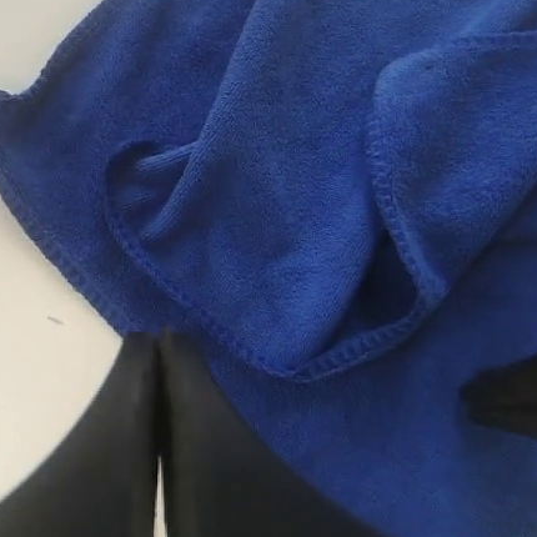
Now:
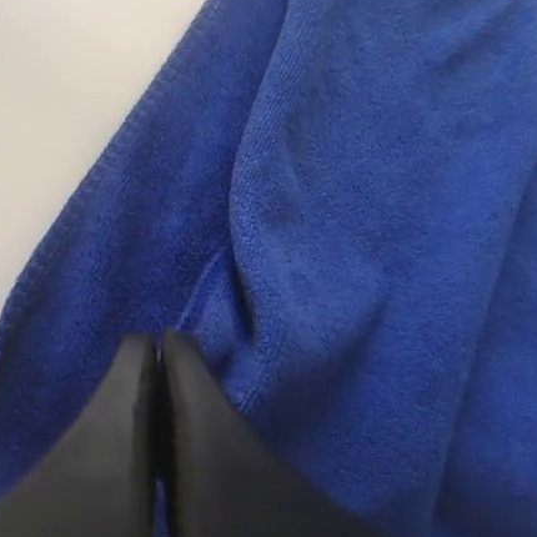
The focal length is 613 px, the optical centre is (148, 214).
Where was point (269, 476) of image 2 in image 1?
on the gripper
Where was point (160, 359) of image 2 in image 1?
on the gripper
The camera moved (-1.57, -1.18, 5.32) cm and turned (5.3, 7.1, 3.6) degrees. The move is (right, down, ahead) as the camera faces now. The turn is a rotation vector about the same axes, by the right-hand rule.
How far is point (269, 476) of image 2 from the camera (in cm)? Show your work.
Match in image 1: it moves with the camera, so can't triangulate
Depth ≈ 7.1 cm
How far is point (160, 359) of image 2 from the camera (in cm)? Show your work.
Match in image 1: it moves with the camera, so can't triangulate
Depth ≈ 10.4 cm
